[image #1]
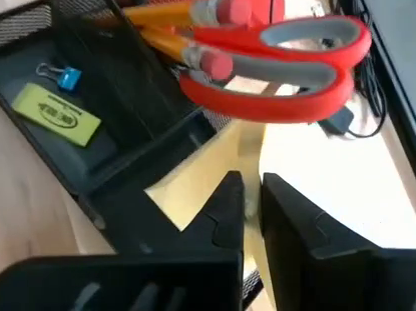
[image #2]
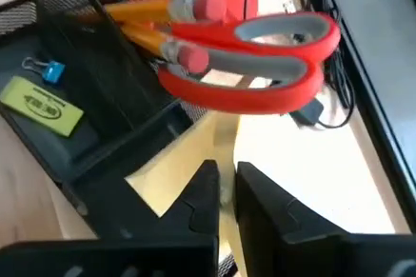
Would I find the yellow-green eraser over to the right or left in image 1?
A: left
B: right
A: left
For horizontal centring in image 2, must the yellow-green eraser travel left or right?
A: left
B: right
B: right
